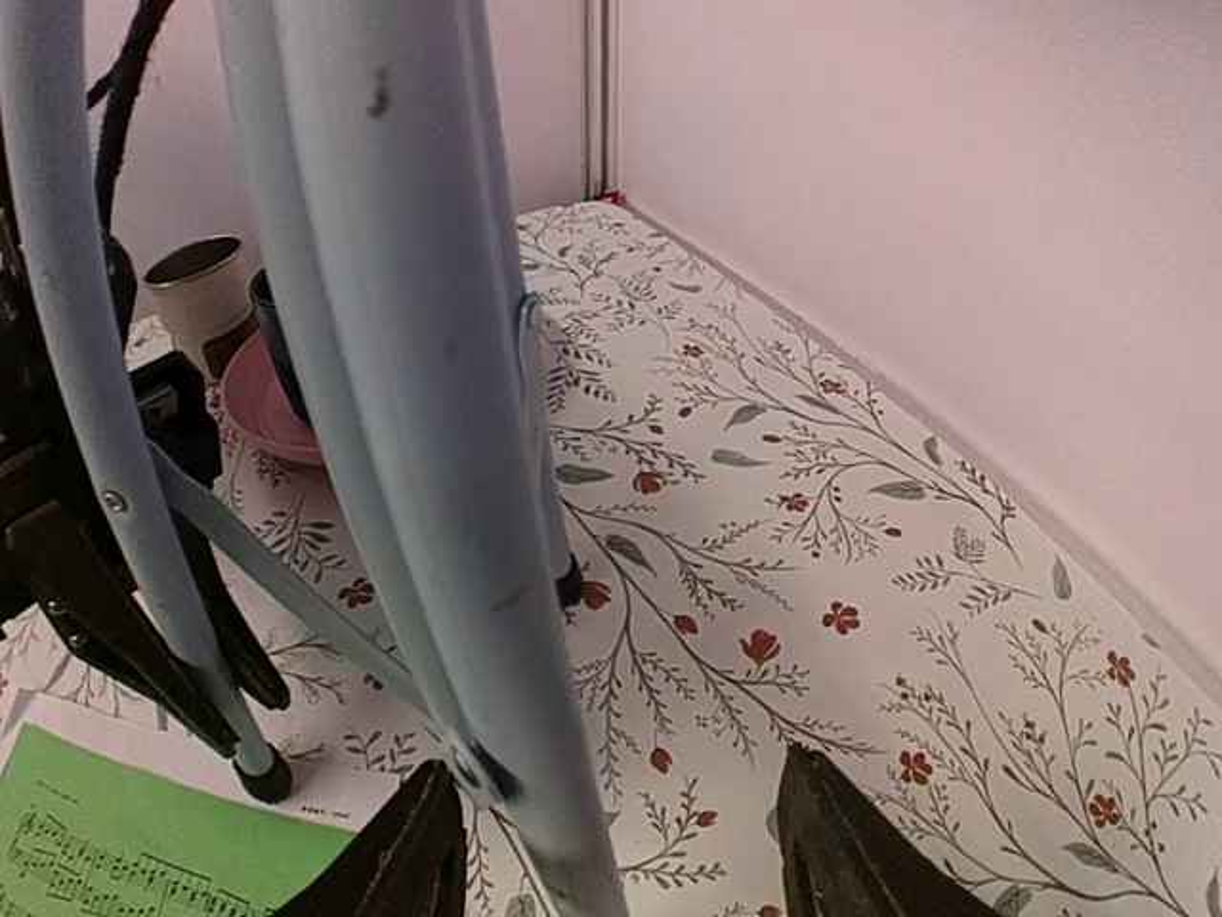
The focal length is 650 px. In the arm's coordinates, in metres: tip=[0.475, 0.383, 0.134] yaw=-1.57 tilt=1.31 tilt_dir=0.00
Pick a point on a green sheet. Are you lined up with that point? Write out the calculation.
Green sheet: pixel (104, 839)
Spot straight below the gripper: (612, 914)
Error right in the picture ≈ -0.199 m
Error up in the picture ≈ -0.005 m, ignoring height (the point only appears above the landing spot because of the viewpoint)
Picture right, in the arm's axes = (cos(yaw), sin(yaw)) = (cos(-1.57), sin(-1.57)) = (0.001, -1.000)
Picture up, in the arm's axes = (-sin(yaw), cos(yaw)) = (1.000, 0.001)
Move = error right × picture right + error up × picture up = -0.199 × (0.001, -1.000) + (-0.005) × (1.000, 0.001) = (-0.005, 0.199) m
Target = tip + move = (0.475, 0.383) + (-0.005, 0.199) = (0.470, 0.582) m
Length of the move = √((-0.005)² + 0.199²) = 0.199 m
Lined up (within 0.02 m)? 0.199 ≥ 0.02, so no
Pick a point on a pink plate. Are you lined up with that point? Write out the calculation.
Pink plate: pixel (252, 396)
Spot straight below the gripper: (612, 914)
Error right in the picture ≈ -0.224 m
Error up in the picture ≈ 0.264 m
Picture right, in the arm's axes = (cos(yaw), sin(yaw)) = (cos(-1.57), sin(-1.57)) = (0.001, -1.000)
Picture up, in the arm's axes = (-sin(yaw), cos(yaw)) = (1.000, 0.001)
Move = error right × picture right + error up × picture up = -0.224 × (0.001, -1.000) + 0.264 × (1.000, 0.001) = (0.264, 0.224) m
Target = tip + move = (0.475, 0.383) + (0.264, 0.224) = (0.739, 0.607) m
Length of the move = √(0.264² + 0.224²) = 0.346 m
Lined up (within 0.02 m)? 0.346 ≥ 0.02, so no
